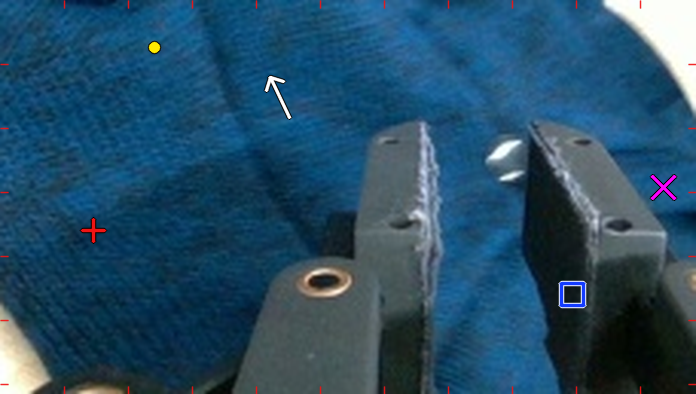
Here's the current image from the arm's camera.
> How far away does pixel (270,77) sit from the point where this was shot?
144 mm
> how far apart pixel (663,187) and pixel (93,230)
176 mm
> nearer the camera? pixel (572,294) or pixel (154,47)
pixel (572,294)
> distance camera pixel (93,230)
105 mm
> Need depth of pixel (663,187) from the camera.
209 mm
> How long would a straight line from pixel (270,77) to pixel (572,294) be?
87 mm
